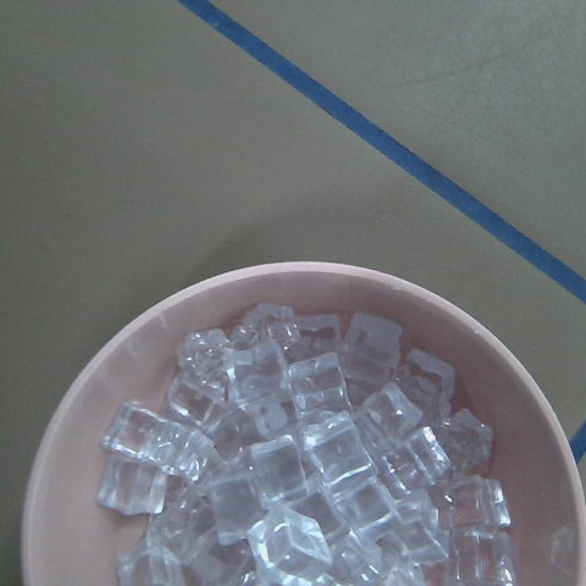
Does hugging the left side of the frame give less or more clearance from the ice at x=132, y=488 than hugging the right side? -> less
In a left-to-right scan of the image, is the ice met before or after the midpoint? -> before
